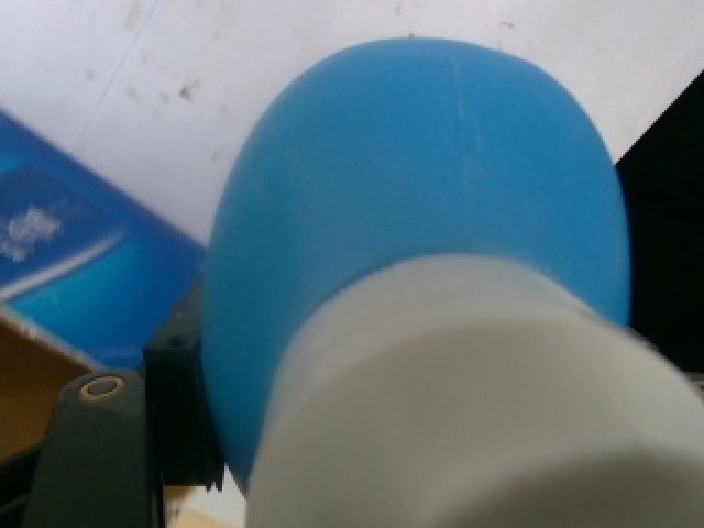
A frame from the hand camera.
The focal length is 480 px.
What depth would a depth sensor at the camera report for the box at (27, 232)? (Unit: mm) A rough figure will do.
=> 206
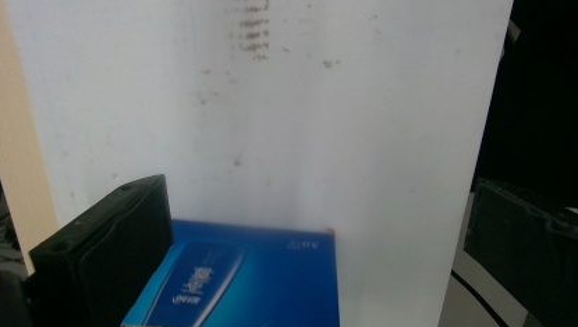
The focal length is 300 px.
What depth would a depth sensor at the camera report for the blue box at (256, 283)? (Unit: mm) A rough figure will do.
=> 266
